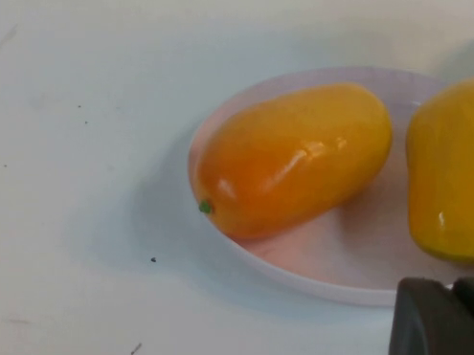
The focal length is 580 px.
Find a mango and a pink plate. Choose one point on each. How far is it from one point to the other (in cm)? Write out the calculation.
Mango: at (287, 158), depth ≈ 26.0 cm
Pink plate: at (349, 255), depth ≈ 28.3 cm
Offset across the image ≈ 5.7 cm
Depth offset = 28.3 − 26.0 = 2.3 cm
Total distance = √(offset across the image² + depth offset²) = √(5.7² + 2.3²) = 6.1 cm
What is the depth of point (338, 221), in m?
0.300
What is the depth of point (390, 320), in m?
0.257
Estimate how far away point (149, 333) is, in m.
0.262
